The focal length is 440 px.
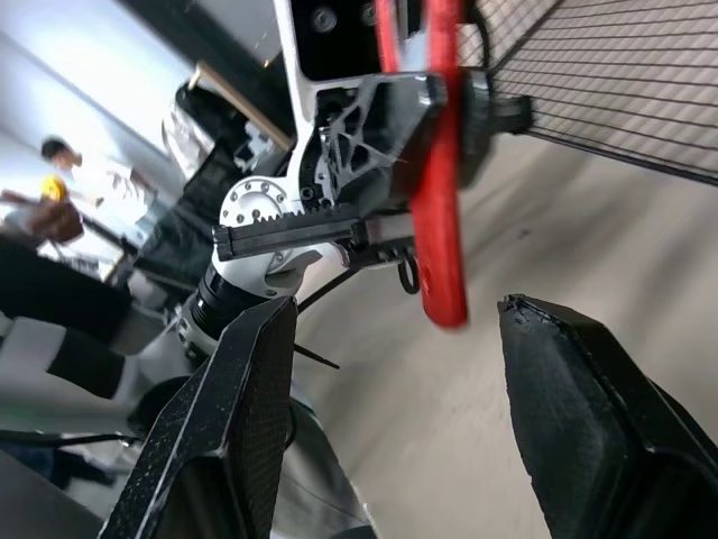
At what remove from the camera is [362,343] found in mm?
322

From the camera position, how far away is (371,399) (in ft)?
0.923

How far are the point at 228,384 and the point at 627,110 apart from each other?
284 mm

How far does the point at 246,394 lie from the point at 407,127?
0.187 ft

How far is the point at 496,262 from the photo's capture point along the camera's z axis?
0.268 meters

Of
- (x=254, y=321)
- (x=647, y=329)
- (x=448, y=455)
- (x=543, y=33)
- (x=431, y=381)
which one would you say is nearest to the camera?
(x=254, y=321)

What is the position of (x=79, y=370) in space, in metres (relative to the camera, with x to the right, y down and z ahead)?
(-0.178, 0.064, 0.282)

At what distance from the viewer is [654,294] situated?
0.602ft

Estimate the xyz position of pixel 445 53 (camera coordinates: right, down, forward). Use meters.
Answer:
(0.017, -0.041, 0.084)

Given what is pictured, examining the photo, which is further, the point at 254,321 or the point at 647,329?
the point at 647,329

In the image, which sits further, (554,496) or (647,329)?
(647,329)

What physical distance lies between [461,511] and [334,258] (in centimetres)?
12.6

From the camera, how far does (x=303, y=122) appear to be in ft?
0.582

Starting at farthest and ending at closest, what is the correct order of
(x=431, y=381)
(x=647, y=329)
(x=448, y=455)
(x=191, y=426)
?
(x=431, y=381), (x=448, y=455), (x=647, y=329), (x=191, y=426)

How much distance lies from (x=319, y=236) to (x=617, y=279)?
0.141 metres

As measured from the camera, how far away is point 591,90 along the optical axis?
29.4 centimetres

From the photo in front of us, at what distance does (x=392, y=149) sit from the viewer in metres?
0.092

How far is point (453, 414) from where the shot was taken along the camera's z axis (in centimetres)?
22.6

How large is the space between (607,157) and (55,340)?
354 mm

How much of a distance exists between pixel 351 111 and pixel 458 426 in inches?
6.35

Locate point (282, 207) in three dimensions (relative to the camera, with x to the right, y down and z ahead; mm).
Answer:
(-42, -36, 256)

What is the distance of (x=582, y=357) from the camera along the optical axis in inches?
2.68

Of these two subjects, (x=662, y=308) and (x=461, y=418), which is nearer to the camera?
(x=662, y=308)
